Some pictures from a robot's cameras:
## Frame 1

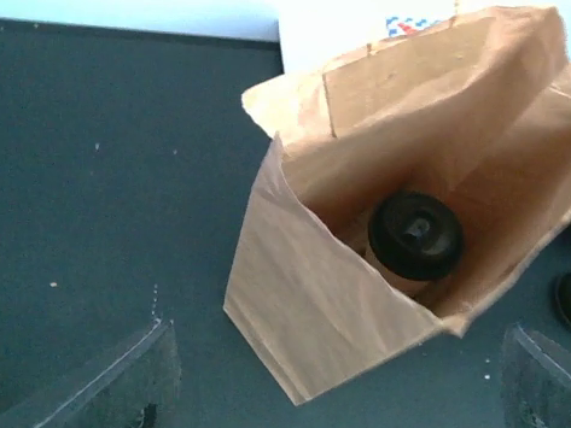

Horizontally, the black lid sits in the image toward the right.
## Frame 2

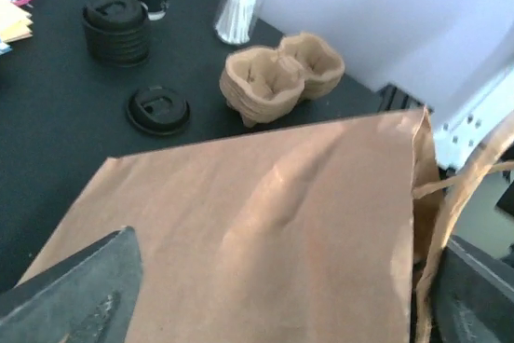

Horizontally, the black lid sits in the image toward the left.
